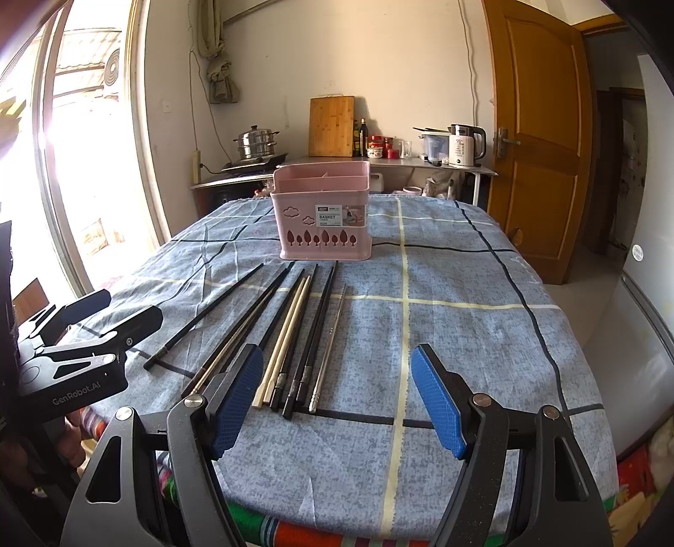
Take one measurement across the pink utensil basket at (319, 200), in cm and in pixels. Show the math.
True size: about 14.0 cm
Edge pixels: (274, 212), (367, 210)
Size in pixels = sqrt((367 - 274)^2 + (212 - 210)^2) = 93 px
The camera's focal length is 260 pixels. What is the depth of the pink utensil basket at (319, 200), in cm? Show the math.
Distance from the camera = focal length * true size / size in pixels = 260 * 14.0 / 93 = 39.1 cm
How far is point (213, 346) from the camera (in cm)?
25.7
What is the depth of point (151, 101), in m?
0.937
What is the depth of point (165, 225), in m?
1.345
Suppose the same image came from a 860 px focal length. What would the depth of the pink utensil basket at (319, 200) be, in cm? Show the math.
Distance from the camera = focal length * true size / size in pixels = 860 * 14.0 / 93 = 129.5 cm
